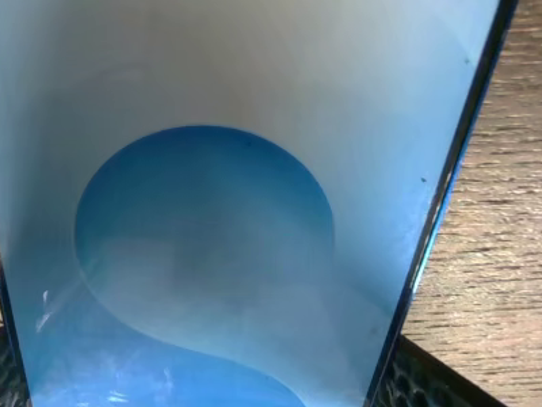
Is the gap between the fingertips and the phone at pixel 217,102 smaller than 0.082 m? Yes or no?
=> yes
